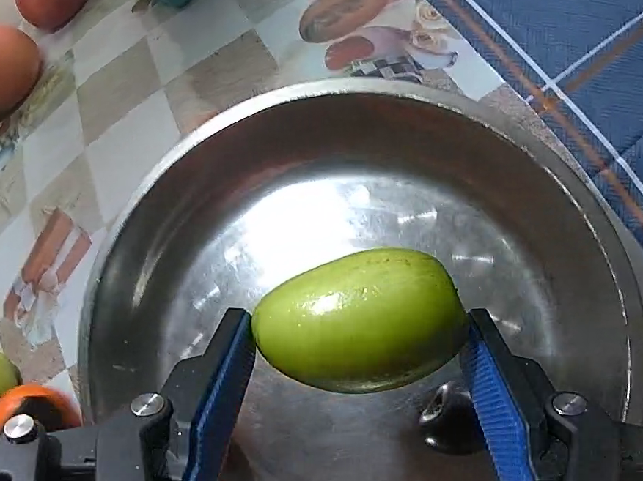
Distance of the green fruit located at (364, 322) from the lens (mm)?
It's roughly 98 millimeters from the lens.

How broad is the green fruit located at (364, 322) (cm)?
Maybe 3.5 centimeters.

